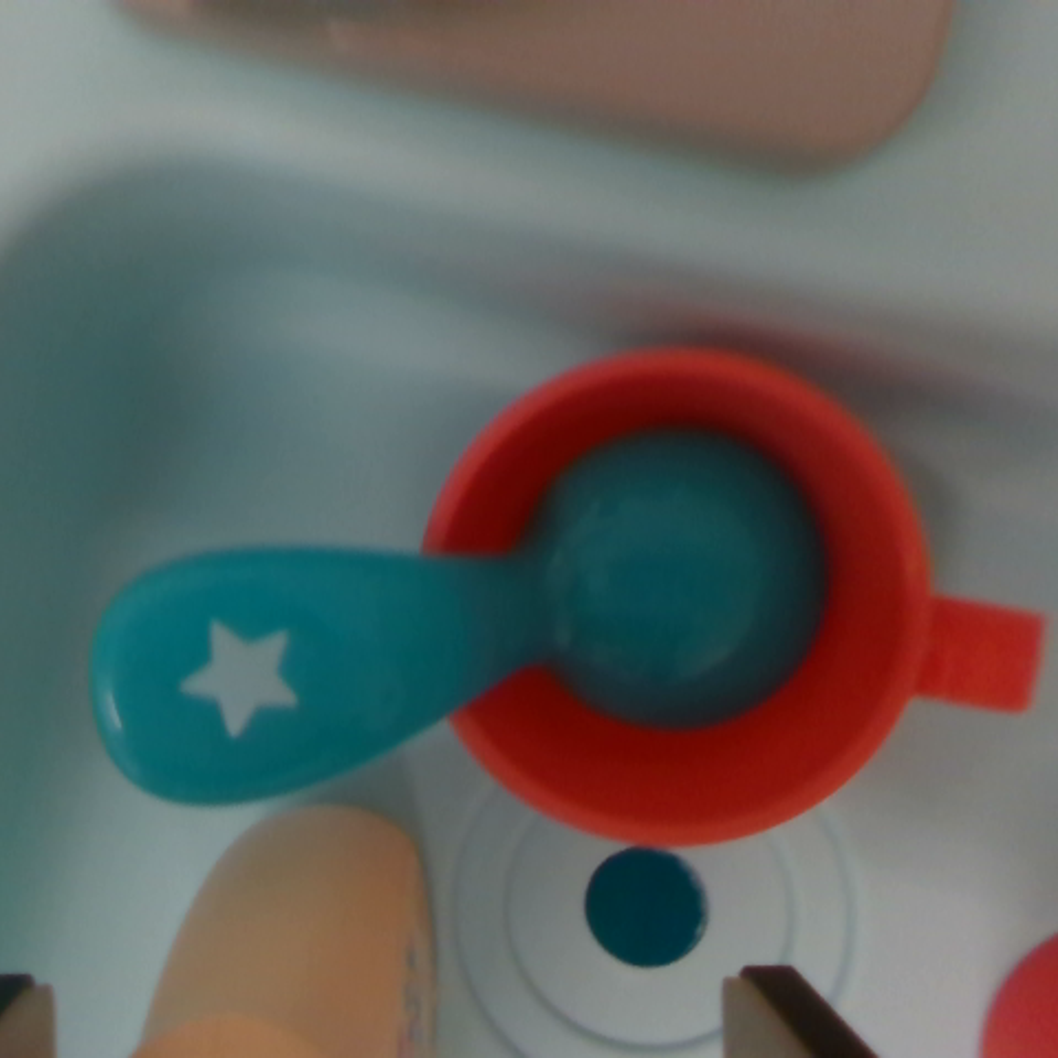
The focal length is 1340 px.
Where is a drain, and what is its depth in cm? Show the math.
Position in the image: (646, 907)
Endpoints: (585, 908), (704, 908)
Size in pixels = 704 - 585 = 119 px
Real size ≈ 1.8 cm
Depth = focal length · real size / size in pixels = 1340 · 1.8 / 119 = 20.3 cm
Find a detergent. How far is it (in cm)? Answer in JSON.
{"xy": [300, 940], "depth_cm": 15.1}
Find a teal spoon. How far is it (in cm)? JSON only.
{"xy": [340, 675], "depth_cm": 14.4}
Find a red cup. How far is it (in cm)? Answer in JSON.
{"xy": [871, 596], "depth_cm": 16.4}
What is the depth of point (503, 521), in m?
0.173
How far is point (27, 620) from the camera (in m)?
0.181
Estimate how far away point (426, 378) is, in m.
0.199
